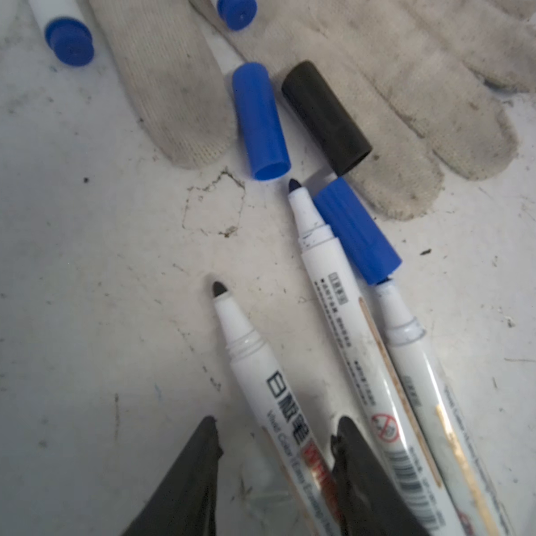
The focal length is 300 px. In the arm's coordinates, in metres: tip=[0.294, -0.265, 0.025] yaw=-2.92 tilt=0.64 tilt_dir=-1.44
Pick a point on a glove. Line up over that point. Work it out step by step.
Glove: pixel (417, 93)
Spot straight below the gripper: (277, 438)
Error right in the image ≈ 0.054 m
Error up in the image ≈ 0.111 m
Image right, in the arm's axes = (cos(yaw), sin(yaw)) = (cos(-2.92), sin(-2.92)) = (-0.976, -0.220)
Image up, in the arm's axes = (-sin(yaw), cos(yaw)) = (0.220, -0.976)
Move = error right × image right + error up × image up = 0.054 × (-0.976, -0.220) + 0.111 × (0.220, -0.976) = (-0.028, -0.120) m
Goal = tip + move = (0.294, -0.265) + (-0.028, -0.120) = (0.266, -0.385) m
Distance to move = √((-0.028)² + (-0.120)²) = 0.123 m
Lined up before the move (within 0.02 m)? 0.123 ≥ 0.02, so no
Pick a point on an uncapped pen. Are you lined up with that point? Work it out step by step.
Uncapped pen: pixel (253, 367)
Spot straight below the gripper: (277, 438)
Error right in the image ≈ -0.008 m
Error up in the image ≈ 0.021 m
Image right, in the arm's axes = (cos(yaw), sin(yaw)) = (cos(-2.92), sin(-2.92)) = (-0.976, -0.220)
Image up, in the arm's axes = (-sin(yaw), cos(yaw)) = (0.220, -0.976)
Move = error right × image right + error up × image up = -0.008 × (-0.976, -0.220) + 0.021 × (0.220, -0.976) = (0.012, -0.019) m
Goal = tip + move = (0.294, -0.265) + (0.012, -0.019) = (0.306, -0.284) m
Distance to move = √(0.012² + (-0.019)²) = 0.022 m
Lined up (within 0.02 m)? 0.022 ≥ 0.02, so no
